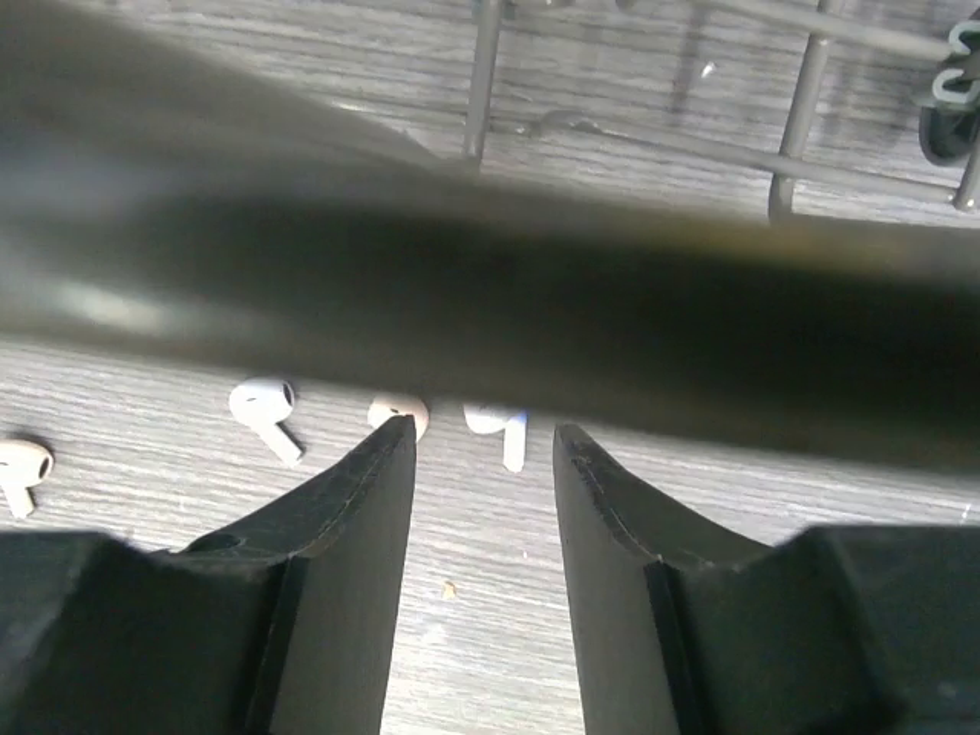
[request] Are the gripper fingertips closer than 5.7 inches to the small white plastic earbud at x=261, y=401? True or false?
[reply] true
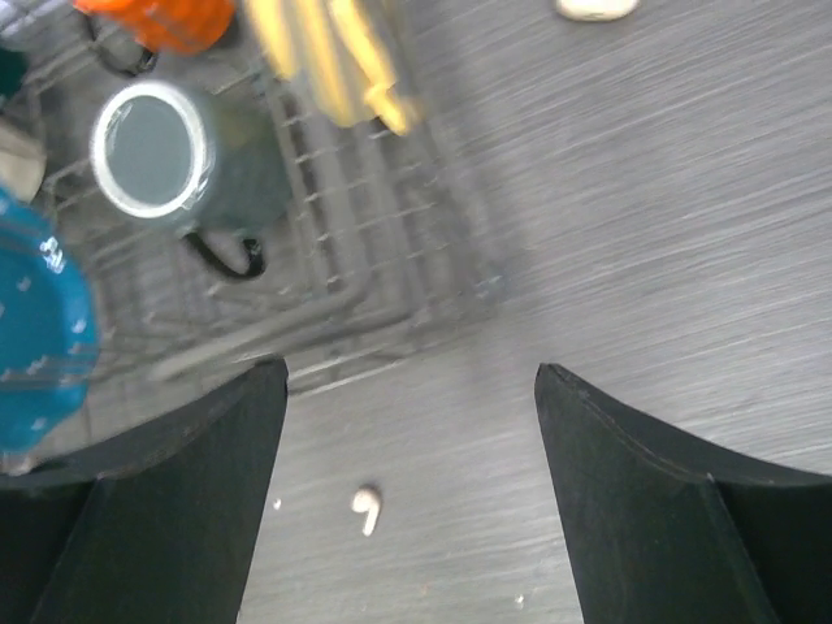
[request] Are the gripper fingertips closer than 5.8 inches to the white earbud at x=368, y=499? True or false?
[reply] false
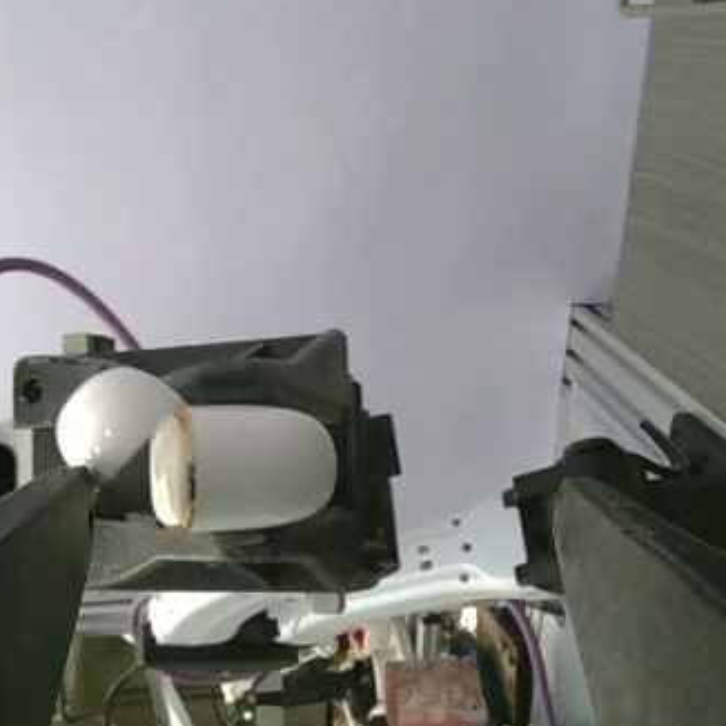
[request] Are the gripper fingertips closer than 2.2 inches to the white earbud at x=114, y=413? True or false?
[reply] true
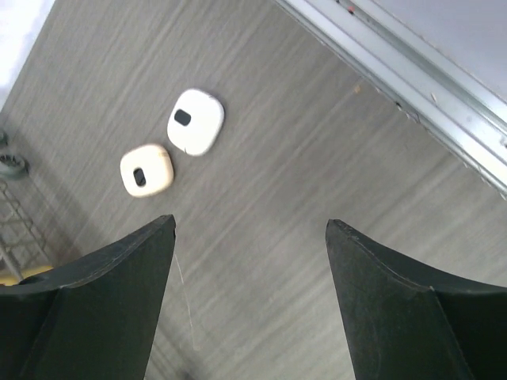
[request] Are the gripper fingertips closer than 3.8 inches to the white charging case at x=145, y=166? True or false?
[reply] false
